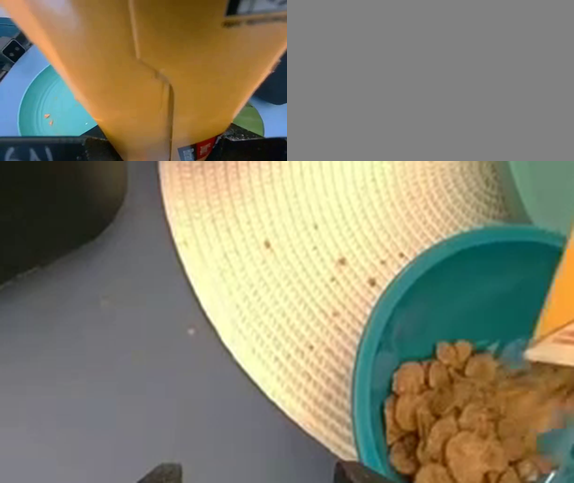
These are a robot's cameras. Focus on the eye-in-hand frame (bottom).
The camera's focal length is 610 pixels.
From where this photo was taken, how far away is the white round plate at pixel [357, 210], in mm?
333 millimeters
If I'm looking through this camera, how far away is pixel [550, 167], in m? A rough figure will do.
0.36 meters
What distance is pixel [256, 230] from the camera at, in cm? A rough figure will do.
31 centimeters
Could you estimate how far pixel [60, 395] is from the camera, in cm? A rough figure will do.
26 centimeters
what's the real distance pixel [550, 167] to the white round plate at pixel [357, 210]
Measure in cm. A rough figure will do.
12 centimeters
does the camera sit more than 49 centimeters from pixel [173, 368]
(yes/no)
No
